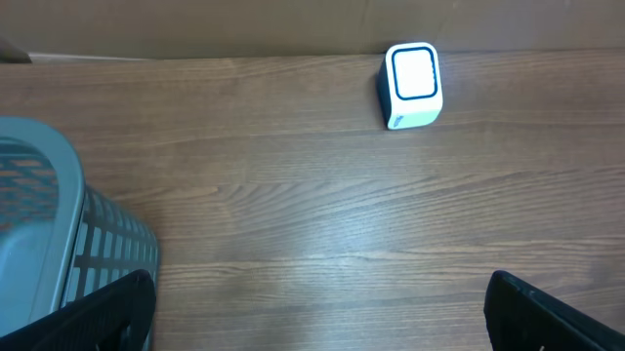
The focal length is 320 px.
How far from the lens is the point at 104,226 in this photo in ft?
1.005

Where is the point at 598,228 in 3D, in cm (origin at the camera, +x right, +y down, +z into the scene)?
(48.4, 8.9, 53.4)

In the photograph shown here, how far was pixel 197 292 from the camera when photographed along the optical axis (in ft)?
1.566

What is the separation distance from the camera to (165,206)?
1.690ft

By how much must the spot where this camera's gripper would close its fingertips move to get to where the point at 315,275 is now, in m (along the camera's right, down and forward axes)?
(0.004, 0.121, 0.397)

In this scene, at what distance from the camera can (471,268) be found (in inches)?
19.89

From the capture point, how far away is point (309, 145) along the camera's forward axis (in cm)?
55.9

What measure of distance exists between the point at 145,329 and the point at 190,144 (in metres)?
0.495

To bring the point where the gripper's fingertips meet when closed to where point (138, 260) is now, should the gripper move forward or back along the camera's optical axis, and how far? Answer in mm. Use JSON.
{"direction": "forward", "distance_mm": 288}

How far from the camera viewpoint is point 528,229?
1.736ft

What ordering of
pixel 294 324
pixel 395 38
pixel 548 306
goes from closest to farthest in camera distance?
pixel 548 306 → pixel 294 324 → pixel 395 38

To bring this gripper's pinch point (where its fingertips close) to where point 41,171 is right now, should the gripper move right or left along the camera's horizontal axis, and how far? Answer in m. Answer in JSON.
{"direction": "left", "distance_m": 0.262}

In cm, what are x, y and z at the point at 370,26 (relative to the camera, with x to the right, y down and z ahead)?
(10.1, -26.6, 56.3)

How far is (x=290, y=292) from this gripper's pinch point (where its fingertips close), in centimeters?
41.5

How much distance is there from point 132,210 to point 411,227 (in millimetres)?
456

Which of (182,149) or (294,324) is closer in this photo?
(294,324)

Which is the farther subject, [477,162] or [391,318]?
[477,162]

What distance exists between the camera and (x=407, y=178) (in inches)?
21.56

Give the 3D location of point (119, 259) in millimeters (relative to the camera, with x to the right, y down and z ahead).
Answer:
(-207, 89, 335)

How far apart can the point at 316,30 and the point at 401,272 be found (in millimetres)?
439

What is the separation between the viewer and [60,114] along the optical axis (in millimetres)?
557

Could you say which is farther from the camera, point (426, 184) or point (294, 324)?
point (426, 184)

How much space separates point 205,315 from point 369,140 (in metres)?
0.387

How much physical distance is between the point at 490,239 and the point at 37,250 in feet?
2.297

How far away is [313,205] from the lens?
52.6 cm

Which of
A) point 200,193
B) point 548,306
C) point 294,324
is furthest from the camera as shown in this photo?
point 200,193

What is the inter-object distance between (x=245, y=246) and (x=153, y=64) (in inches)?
15.28
